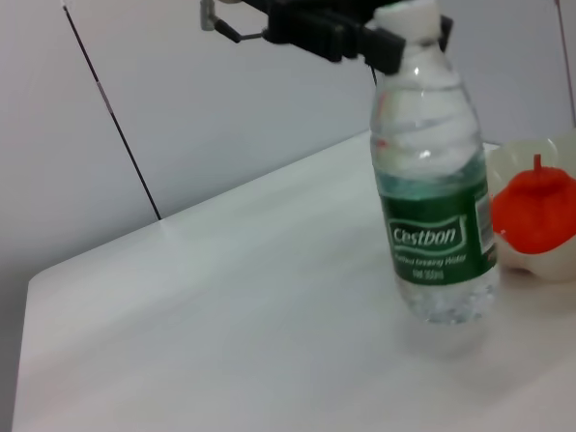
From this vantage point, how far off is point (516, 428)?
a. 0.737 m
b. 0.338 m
b
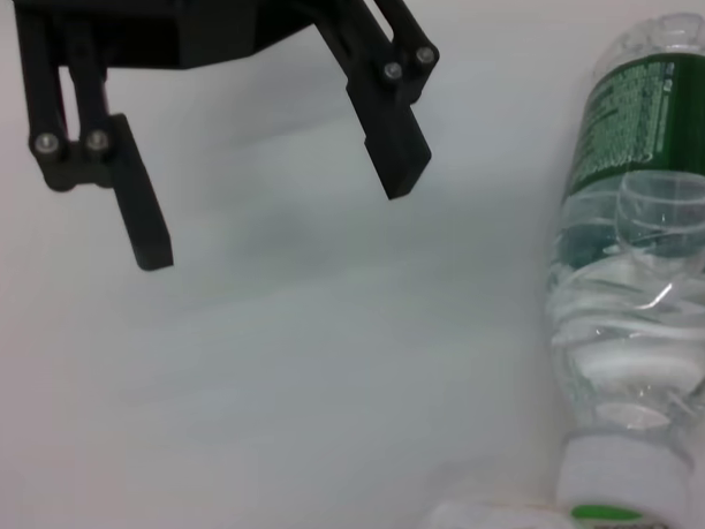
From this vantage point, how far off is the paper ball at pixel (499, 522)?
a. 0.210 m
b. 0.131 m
a
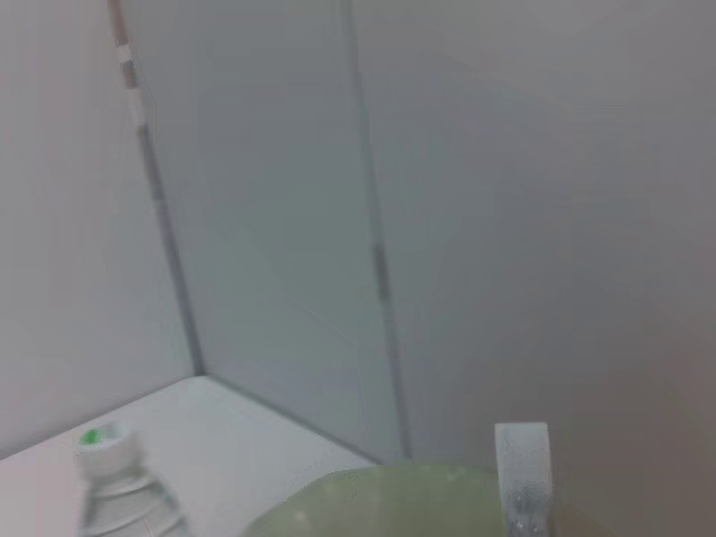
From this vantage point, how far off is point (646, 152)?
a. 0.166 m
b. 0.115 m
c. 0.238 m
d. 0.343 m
d
